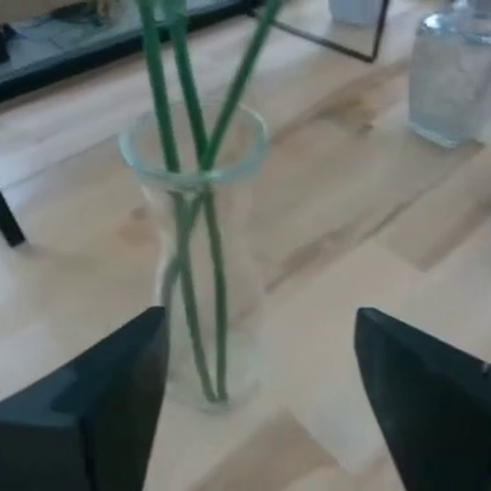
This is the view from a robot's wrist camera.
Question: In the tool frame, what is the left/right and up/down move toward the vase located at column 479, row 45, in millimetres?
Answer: 164 right; 85 up

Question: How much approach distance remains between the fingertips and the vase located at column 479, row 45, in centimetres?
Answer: 23.4

